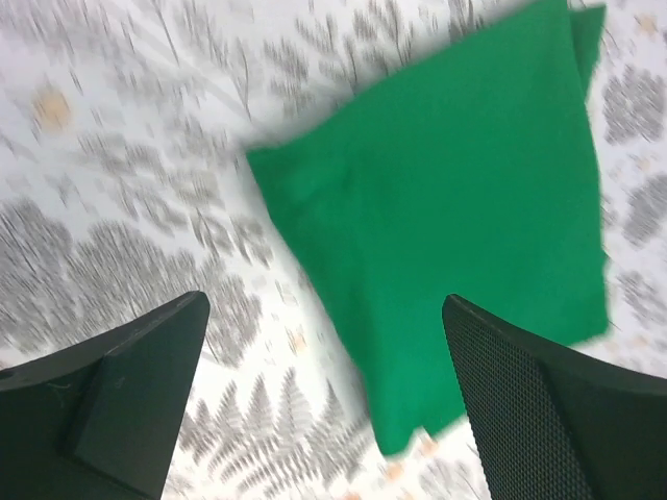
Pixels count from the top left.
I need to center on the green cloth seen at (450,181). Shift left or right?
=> Right
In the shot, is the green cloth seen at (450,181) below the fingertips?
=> No
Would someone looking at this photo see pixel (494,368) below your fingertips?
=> Yes
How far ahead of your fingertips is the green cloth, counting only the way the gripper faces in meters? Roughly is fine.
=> 0.10 m
